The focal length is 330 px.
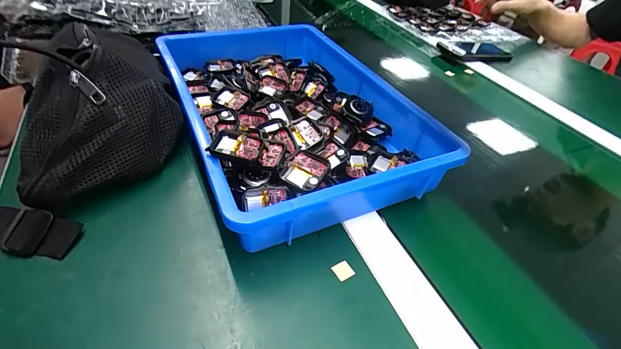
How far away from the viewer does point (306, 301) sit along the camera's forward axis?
10.44 inches

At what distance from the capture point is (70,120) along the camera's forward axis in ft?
0.945

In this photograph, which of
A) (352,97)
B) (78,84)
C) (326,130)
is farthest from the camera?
(352,97)

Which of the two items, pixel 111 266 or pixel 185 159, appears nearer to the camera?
pixel 111 266

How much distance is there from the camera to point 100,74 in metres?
0.305

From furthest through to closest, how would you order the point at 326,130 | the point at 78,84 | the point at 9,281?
1. the point at 326,130
2. the point at 78,84
3. the point at 9,281

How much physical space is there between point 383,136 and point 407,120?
3.4 cm

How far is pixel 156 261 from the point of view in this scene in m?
0.277

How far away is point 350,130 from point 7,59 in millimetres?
490

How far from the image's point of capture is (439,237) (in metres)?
0.346

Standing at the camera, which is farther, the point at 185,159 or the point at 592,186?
the point at 592,186

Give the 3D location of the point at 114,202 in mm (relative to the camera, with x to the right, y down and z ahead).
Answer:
(-186, 26, 310)

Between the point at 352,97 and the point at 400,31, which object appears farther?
the point at 400,31

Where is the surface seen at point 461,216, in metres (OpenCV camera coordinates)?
(0.161, 0.045, 0.349)

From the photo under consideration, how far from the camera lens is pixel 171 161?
1.188 ft

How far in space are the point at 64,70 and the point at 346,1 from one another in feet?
2.996

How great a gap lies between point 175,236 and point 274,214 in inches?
4.42

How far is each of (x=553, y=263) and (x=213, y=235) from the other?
1084mm

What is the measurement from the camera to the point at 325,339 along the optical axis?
9.65 inches

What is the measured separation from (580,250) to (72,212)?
1.189 metres

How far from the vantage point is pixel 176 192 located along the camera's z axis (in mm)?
341

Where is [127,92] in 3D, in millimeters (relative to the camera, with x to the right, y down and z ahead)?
(-178, -80, 318)

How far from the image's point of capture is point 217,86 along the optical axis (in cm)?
43.8
